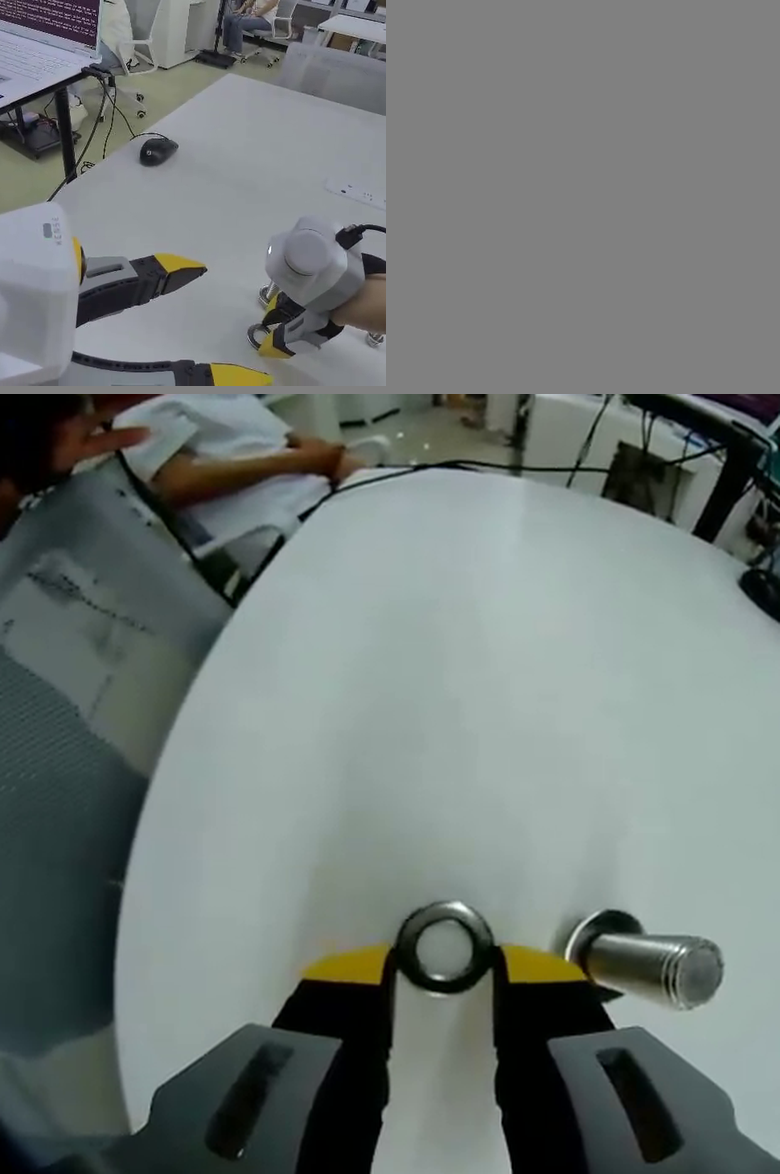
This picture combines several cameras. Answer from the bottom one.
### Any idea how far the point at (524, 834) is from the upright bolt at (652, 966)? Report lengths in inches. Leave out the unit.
3.0

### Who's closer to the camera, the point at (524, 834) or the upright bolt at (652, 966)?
upright bolt at (652, 966)

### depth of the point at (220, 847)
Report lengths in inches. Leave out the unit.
5.7

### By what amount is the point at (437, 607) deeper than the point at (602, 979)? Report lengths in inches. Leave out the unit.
3.7

